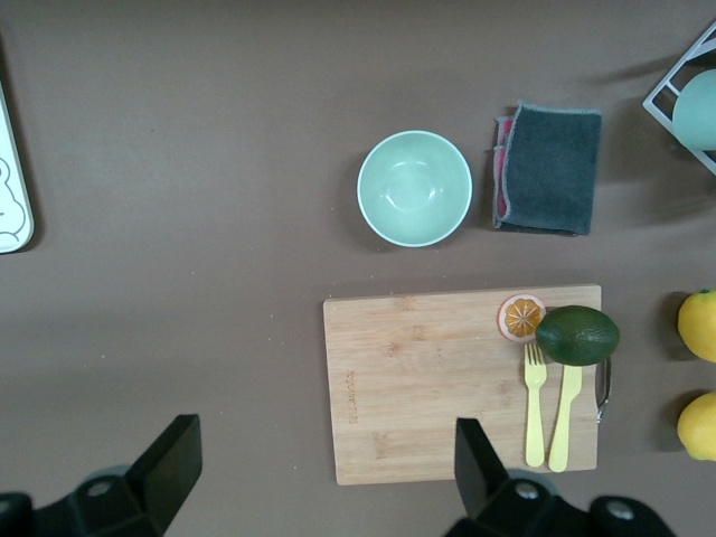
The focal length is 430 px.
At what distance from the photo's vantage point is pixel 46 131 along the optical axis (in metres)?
0.49

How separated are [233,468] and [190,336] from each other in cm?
18.2

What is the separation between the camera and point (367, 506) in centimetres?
56.2

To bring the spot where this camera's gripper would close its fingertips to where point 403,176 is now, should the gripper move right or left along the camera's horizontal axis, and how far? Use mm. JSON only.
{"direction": "right", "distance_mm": 59}

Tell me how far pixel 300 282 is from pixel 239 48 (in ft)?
0.89

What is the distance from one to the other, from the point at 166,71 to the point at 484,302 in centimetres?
45.0

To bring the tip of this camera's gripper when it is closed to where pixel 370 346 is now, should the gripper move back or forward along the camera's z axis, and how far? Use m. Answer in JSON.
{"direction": "forward", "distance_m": 0.351}

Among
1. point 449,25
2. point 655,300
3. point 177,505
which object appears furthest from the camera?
point 655,300

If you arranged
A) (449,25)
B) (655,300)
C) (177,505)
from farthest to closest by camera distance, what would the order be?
(655,300) → (449,25) → (177,505)

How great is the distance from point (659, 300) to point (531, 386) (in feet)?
0.62

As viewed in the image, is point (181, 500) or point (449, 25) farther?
point (449, 25)

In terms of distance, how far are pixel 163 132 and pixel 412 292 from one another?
343mm

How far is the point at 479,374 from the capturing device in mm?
520

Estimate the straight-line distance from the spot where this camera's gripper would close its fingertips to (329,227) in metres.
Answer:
0.36

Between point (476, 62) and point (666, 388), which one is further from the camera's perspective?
point (666, 388)

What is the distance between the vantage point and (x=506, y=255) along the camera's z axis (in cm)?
51.4

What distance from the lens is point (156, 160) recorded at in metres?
0.50

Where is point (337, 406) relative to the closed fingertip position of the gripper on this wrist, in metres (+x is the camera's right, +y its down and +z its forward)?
(-0.018, 0.106, 0.363)

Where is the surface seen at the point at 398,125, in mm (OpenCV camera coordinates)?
(43, -164, 492)

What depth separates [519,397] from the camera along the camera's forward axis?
0.53m

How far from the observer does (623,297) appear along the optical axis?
1.709ft

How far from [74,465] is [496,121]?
676 millimetres

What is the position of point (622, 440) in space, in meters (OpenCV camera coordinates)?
(0.335, 0.217, 0.548)

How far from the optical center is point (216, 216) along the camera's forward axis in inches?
19.96

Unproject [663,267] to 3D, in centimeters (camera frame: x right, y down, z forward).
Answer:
(36.5, -0.3, 51.6)

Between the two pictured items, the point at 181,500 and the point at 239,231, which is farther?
the point at 239,231

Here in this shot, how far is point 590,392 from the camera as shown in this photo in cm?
52.4
